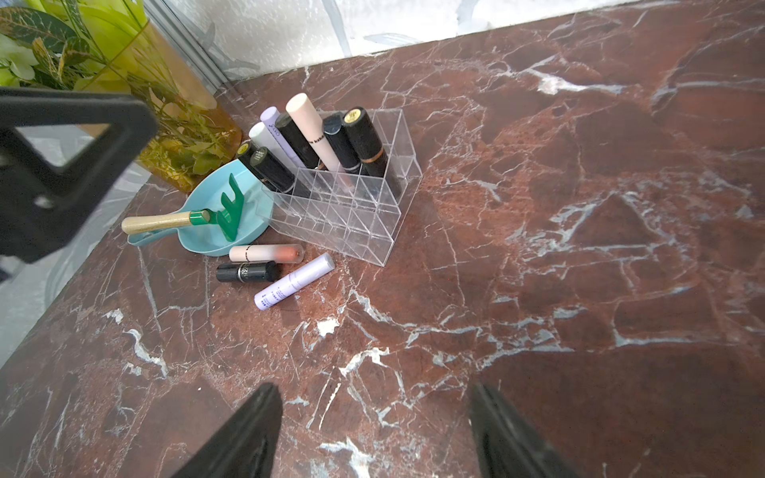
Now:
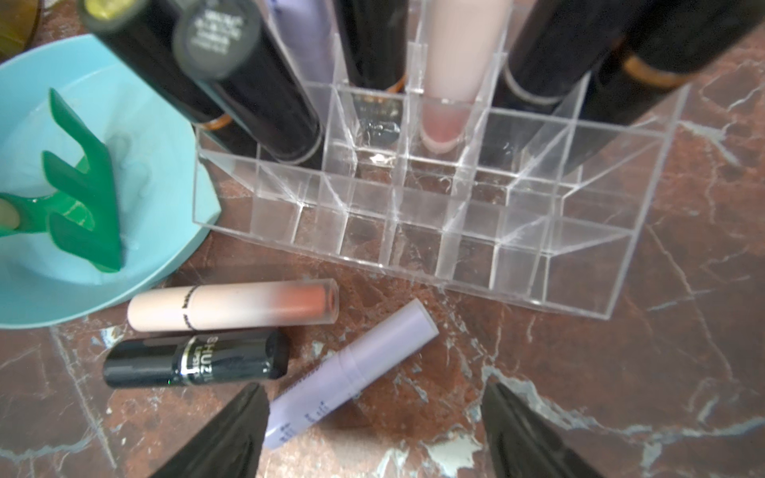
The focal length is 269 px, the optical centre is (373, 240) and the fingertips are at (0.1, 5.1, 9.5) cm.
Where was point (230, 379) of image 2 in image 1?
[253, 278]
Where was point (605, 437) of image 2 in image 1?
[393, 327]
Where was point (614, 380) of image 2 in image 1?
[405, 300]
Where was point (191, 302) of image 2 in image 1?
[248, 249]
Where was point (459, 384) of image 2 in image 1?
[338, 296]
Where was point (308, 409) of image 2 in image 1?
[274, 293]
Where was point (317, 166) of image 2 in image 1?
[291, 193]
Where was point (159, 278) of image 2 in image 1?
[243, 243]
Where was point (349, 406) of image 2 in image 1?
[292, 300]
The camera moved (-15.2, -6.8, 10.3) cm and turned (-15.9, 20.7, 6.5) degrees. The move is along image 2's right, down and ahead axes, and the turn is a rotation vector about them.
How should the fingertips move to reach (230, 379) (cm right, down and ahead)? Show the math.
Same point in image 1: (253, 278)
Lens distortion: small
With the camera's turn undone = (253, 278) rotated by (15.9, -20.7, -6.5) degrees = (111, 226)
Shift in y = 226 − 379 = -153 px
Pixels from centre = 226 − 240 = -14 px
Depth = (focal length × move down − pixels from centre × move ahead) / shift = (269 × (-6.8) − (-14) × 10.3) / (-153) = (-1829.2 − (-144.2)) / (-153) = -1685 / (-153) = 11.0 cm
Right of the camera ≈ -5.8 cm
Down from the camera ≈ 5.3 cm
Offset = (right, down, depth) − fingertips = (-5.8, 5.3, 11.0) − (0.1, 5.1, 9.5) = (-5.9, 0.2, 1.5) cm
Is that point where the fingertips would close? no
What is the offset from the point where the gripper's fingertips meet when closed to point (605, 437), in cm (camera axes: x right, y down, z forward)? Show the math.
Same point in image 1: (393, 327)
Lens distortion: small
With the camera's turn undone = (393, 327) rotated by (15.9, -20.7, -6.5) degrees = (300, 253)
Shift in x = 300 − 605 = -305 px
Pixels from centre = 300 − 373 = -73 px
Depth = (focal length × move right − pixels from centre × move ahead) / shift = (269 × (-15.2) − (-73) × 10.3) / (-305) = (-4088.8 − (-751.9)) / (-305) = -3336.9 / (-305) = 10.9 cm
Right of the camera ≈ 9.4 cm
Down from the camera ≈ 7.4 cm
Offset = (right, down, depth) − fingertips = (9.4, 7.4, 10.9) − (0.1, 5.1, 9.5) = (9.3, 2.3, 1.4) cm
Is that point where the fingertips would close? no
